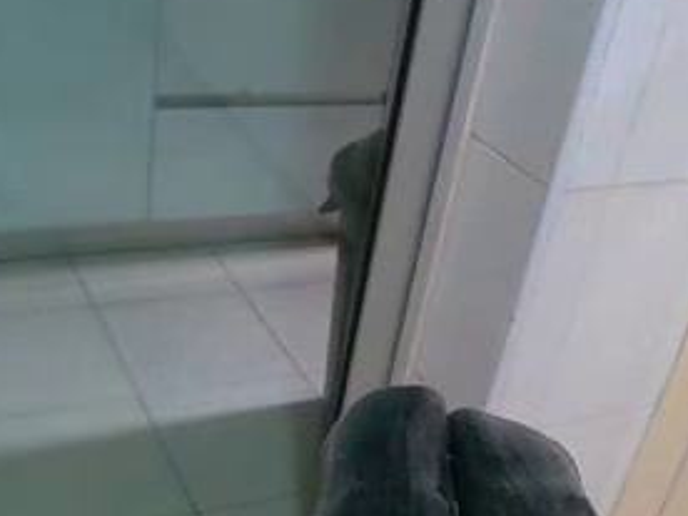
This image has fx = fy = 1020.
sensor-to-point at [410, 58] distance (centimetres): 93.5
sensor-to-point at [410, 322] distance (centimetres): 104.7
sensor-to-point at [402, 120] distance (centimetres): 95.9
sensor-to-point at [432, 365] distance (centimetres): 103.9
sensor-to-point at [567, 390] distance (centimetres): 100.5
